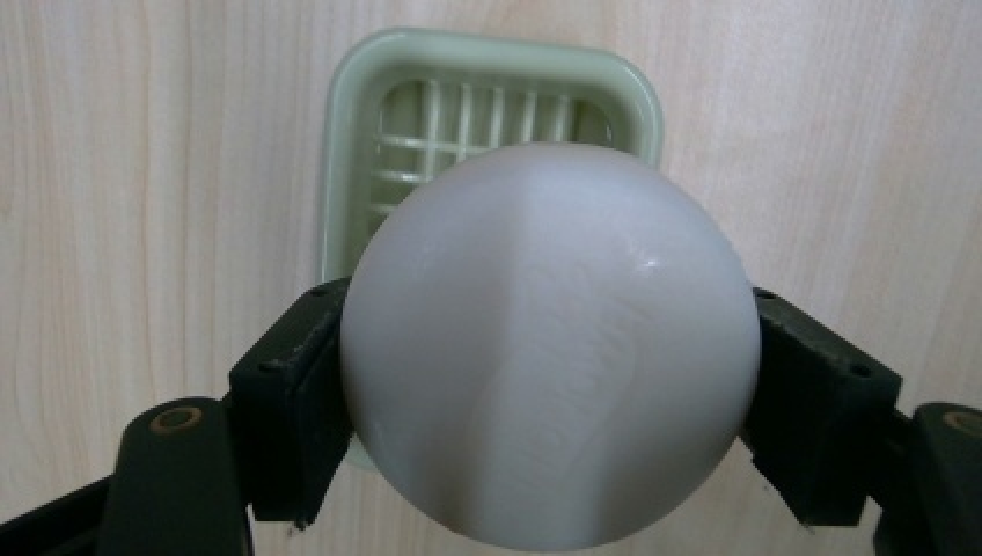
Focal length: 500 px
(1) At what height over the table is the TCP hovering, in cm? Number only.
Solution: 5.2
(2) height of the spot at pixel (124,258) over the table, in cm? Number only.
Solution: 0.0
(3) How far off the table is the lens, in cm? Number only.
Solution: 16.2
